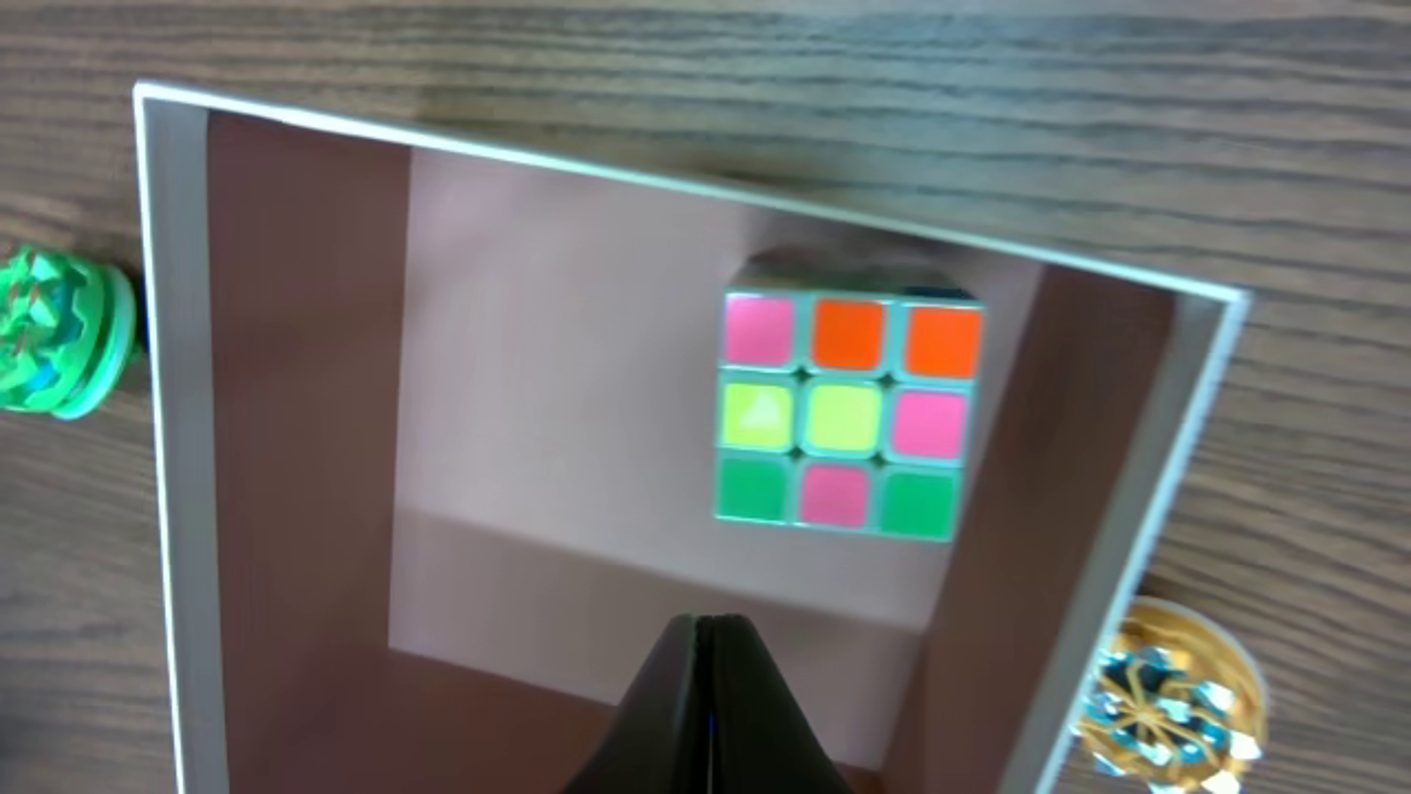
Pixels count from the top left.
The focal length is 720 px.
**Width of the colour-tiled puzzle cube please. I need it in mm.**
Somewhere near 54 mm.

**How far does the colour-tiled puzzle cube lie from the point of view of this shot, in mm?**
It's roughly 155 mm from the lens.

